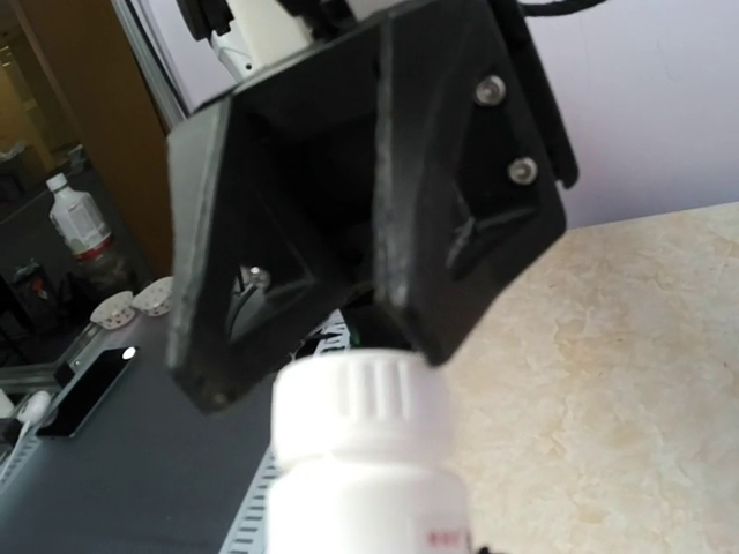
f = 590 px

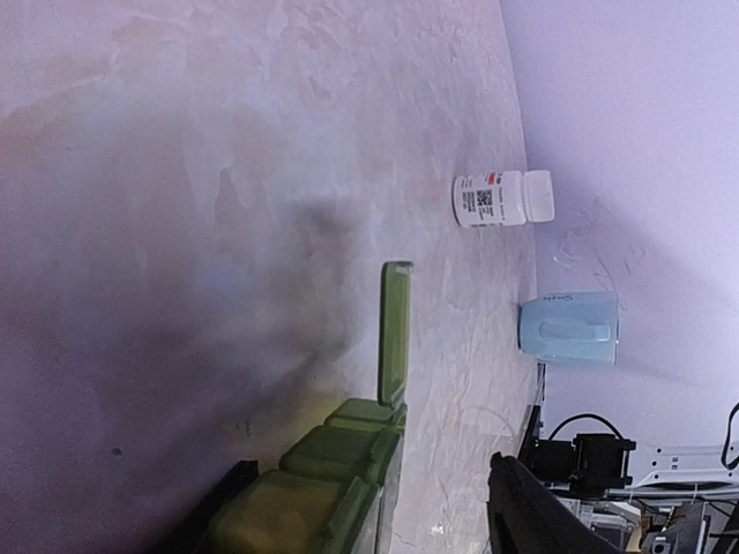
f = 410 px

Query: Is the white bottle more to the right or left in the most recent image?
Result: right
